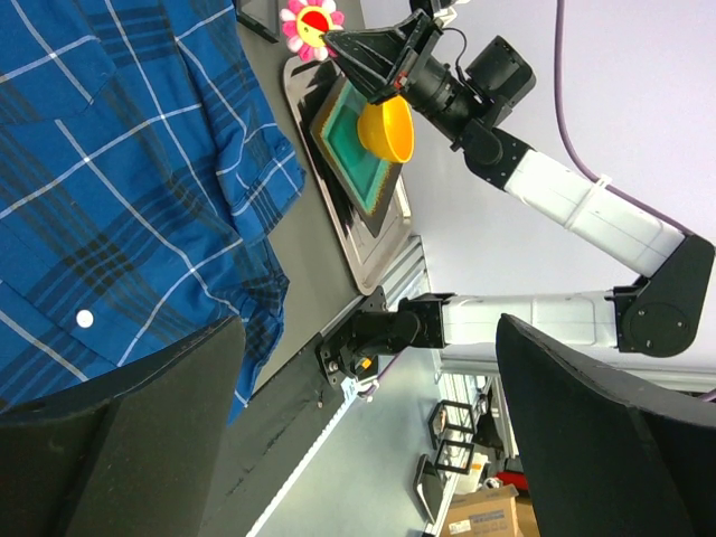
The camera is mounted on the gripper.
Comparing the spot at pixel (572, 210) with the spot at pixel (344, 101), the nearer to the camera is the spot at pixel (572, 210).
The picture puts the spot at pixel (373, 45) at a depth of 469 millimeters.
The z-distance from the camera to the spot at pixel (288, 197) is 511 millimeters.
